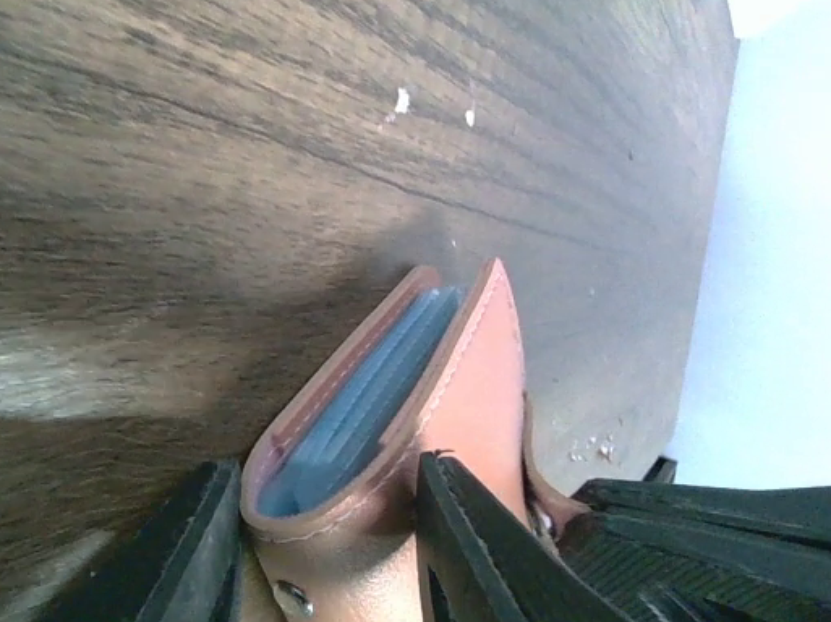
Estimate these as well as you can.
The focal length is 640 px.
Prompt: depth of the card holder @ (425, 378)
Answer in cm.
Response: 10 cm

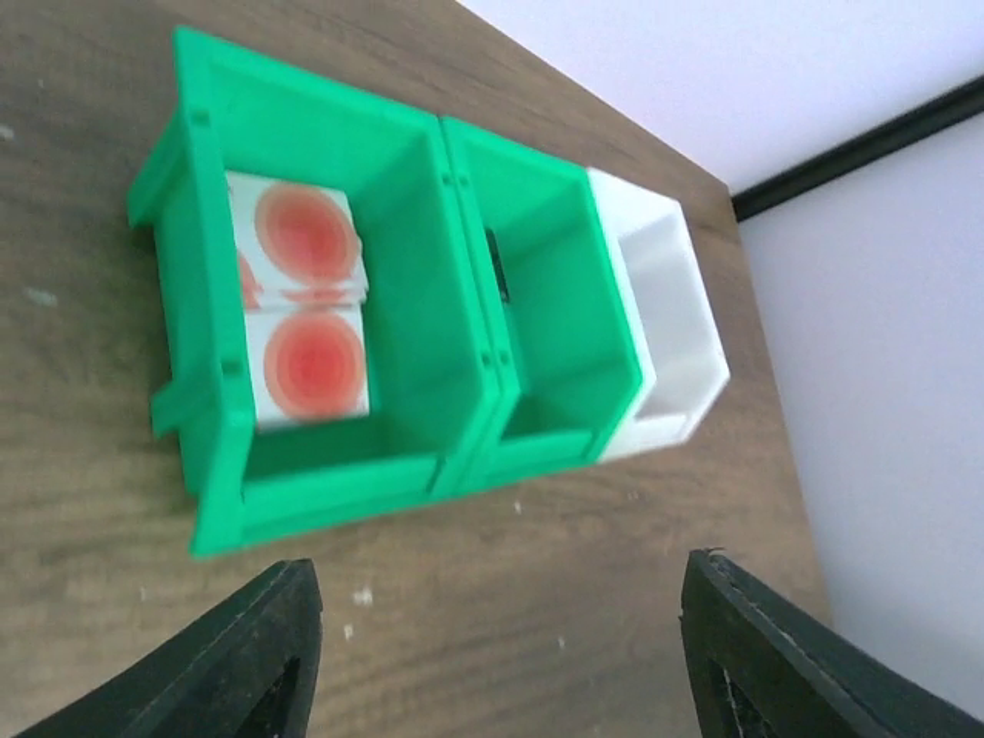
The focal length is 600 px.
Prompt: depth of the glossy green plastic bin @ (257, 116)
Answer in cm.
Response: 25 cm

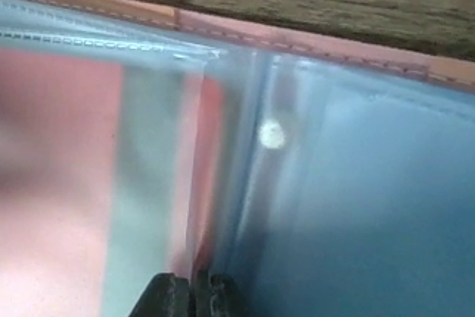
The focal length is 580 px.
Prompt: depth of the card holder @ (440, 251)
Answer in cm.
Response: 8 cm

